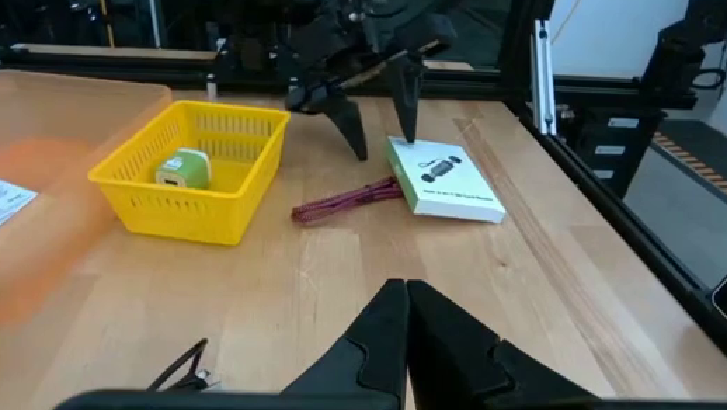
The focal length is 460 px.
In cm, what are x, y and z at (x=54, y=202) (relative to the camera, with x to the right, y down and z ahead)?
(-19.6, -0.1, 28.0)

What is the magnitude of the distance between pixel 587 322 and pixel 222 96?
0.493 m

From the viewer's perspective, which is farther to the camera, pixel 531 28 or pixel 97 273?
pixel 531 28

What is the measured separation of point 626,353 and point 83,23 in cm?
264.1

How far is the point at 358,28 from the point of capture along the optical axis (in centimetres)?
41.8

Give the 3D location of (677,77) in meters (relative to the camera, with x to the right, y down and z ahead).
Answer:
(0.443, -0.179, 0.656)

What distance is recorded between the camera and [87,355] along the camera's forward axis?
25.0 centimetres

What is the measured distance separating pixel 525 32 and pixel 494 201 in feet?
1.046

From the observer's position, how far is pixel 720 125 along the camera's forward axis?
107.76 inches

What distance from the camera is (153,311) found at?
283 millimetres

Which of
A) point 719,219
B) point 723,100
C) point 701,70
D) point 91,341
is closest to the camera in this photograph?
point 91,341

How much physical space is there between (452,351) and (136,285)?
0.944 ft

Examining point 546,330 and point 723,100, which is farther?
point 723,100

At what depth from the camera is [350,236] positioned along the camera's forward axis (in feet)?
1.202

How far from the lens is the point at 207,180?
0.394 m

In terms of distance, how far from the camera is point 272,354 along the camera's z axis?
0.264 m

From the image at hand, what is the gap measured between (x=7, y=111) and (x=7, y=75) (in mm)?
35

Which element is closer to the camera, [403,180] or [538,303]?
[538,303]

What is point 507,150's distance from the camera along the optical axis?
20.62 inches

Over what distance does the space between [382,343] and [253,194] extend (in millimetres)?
293

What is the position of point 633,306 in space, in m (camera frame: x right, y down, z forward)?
(0.193, 0.073, 0.326)

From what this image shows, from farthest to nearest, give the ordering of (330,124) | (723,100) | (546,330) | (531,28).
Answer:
1. (723,100)
2. (531,28)
3. (330,124)
4. (546,330)

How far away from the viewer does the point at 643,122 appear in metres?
0.679
